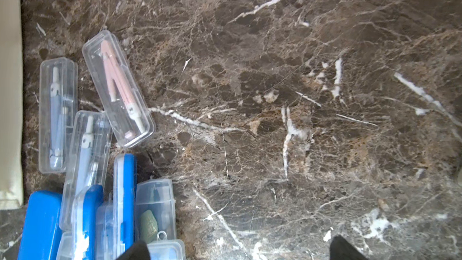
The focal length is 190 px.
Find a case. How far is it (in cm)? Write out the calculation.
Pixel: (129, 116)
Edges: (94, 36), (139, 141)
Span in pixels = √((139 - 94)² + (141 - 36)²) = 114 px
Real span ≈ 13.9 cm
Distance from the camera = focal length × real span / span in pixels = 190 × 13.9 / 114 = 23.2 cm
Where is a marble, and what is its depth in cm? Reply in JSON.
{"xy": [322, 83], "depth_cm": 20.4}
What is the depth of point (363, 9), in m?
0.202
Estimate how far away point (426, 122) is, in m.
0.185
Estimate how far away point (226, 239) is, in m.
0.212
